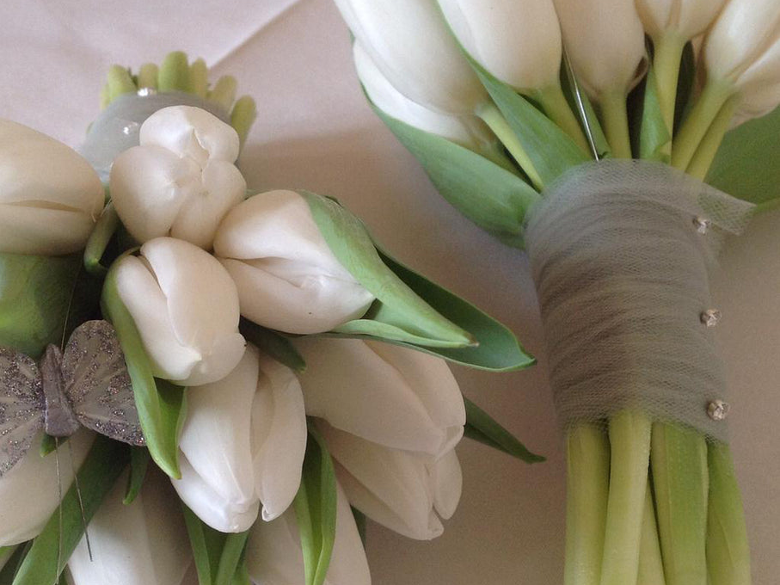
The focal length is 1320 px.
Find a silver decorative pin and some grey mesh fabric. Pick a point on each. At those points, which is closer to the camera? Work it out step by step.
Silver decorative pin: pixel (41, 400), depth ~ 34.9 cm
Grey mesh fabric: pixel (631, 291), depth ~ 43.5 cm
Depths: 34.9 < 43.5
Closer: silver decorative pin
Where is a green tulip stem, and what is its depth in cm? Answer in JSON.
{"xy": [625, 508], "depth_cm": 41.8}
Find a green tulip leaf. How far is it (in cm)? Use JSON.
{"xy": [146, 387], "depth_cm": 33.9}
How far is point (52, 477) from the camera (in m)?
0.359
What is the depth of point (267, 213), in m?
0.366
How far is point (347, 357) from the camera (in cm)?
38.1
